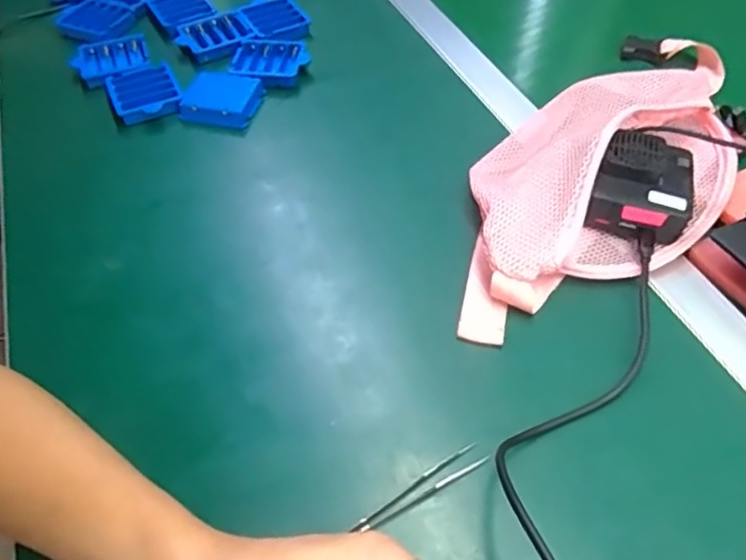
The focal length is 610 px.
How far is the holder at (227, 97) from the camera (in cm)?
58.9
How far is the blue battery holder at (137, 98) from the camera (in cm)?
59.8
